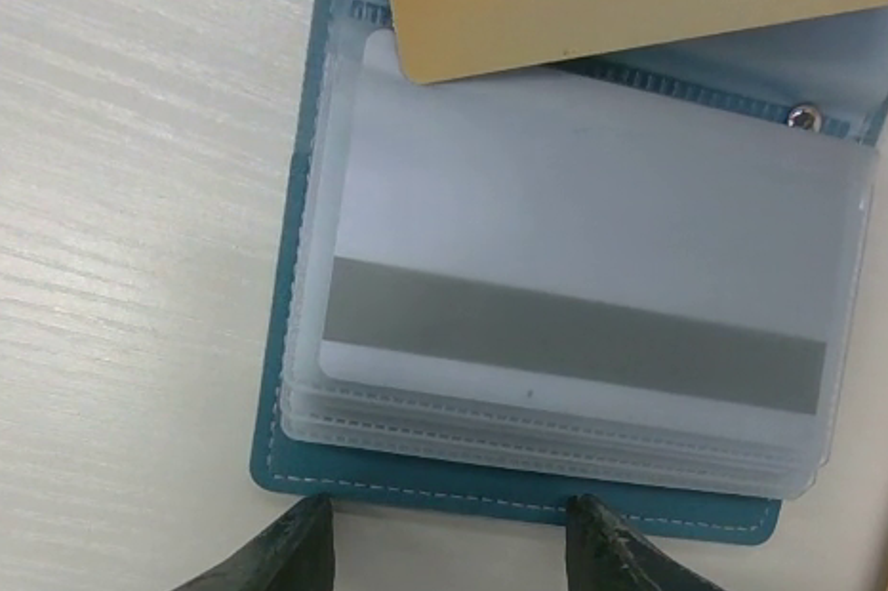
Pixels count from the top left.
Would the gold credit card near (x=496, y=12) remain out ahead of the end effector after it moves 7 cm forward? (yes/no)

no

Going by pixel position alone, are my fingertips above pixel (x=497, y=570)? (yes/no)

yes

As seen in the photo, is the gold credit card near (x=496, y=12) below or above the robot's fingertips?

above

